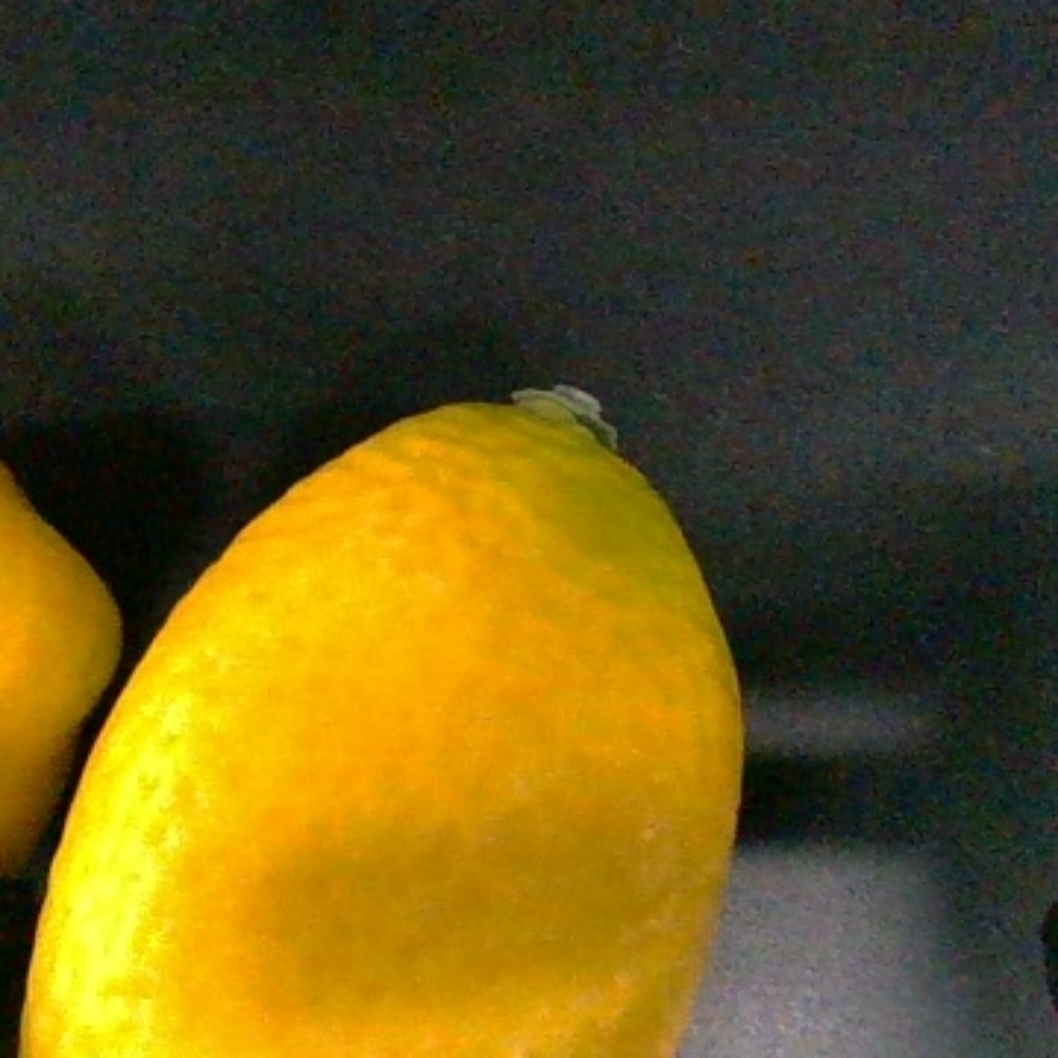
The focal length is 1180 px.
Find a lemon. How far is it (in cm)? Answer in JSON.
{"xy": [380, 886], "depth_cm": 7.4}
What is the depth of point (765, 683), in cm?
12.8
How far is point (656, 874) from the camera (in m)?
0.080
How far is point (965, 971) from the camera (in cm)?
12.6
